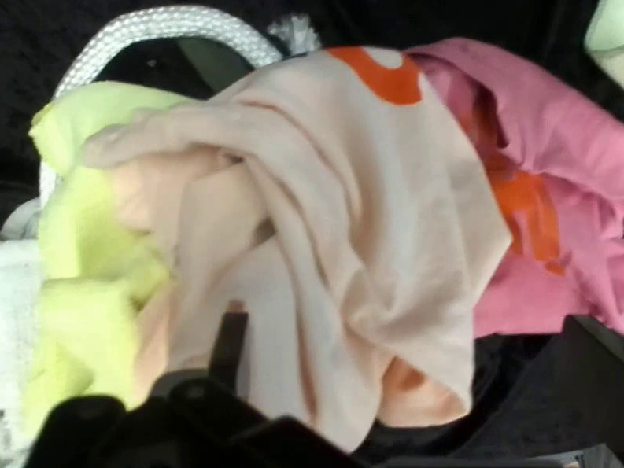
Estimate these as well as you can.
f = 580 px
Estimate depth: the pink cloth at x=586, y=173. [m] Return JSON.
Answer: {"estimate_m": 0.35}
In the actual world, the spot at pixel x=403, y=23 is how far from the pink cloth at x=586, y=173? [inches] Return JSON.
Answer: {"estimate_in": 6}
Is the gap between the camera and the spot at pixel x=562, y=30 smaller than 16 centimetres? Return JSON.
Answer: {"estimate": false}
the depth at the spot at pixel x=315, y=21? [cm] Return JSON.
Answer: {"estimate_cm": 35}
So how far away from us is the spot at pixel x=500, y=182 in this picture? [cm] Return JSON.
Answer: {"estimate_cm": 33}
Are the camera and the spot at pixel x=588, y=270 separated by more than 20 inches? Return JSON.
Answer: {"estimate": false}
